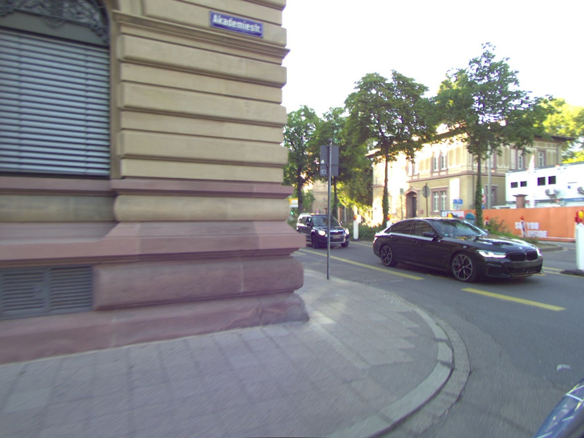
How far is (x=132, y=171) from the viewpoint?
4.22 meters

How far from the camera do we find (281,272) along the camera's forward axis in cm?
845

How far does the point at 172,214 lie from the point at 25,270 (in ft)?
5.13

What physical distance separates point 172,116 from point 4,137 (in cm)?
187

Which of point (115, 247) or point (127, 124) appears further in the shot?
point (127, 124)

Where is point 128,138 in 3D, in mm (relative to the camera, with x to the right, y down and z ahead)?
(-1891, -889, 4145)

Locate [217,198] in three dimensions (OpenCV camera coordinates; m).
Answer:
(-0.95, -0.25, 4.60)

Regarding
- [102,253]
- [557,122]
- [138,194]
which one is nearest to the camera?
[102,253]

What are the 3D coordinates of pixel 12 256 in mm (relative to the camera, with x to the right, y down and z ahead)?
(-2791, 356, 3575)

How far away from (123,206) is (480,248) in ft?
23.8

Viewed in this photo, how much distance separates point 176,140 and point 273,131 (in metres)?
1.34

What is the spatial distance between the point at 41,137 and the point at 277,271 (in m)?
5.68

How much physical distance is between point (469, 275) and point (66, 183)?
7.99 metres

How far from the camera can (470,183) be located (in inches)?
1452

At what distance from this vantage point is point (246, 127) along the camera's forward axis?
482 cm

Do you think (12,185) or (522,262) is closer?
(12,185)

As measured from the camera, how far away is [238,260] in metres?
4.58

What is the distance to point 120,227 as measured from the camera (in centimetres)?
406

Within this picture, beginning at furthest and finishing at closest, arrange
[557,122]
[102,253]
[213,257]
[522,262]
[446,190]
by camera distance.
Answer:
1. [557,122]
2. [446,190]
3. [522,262]
4. [213,257]
5. [102,253]

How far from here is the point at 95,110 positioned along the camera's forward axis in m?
4.47

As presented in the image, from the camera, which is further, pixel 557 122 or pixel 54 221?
pixel 557 122

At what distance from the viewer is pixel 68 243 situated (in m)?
3.71

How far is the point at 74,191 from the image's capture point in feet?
13.9
